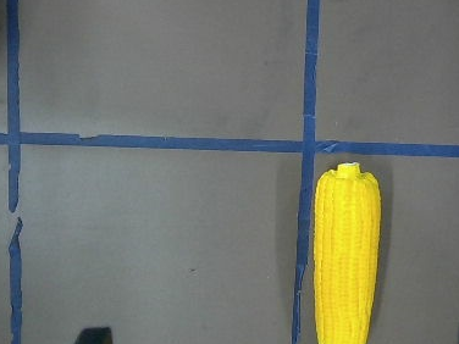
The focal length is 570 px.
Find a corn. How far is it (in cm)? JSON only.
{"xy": [348, 211], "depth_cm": 42.5}
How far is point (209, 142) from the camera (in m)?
0.47
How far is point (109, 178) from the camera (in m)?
0.47
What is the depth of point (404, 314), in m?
0.48
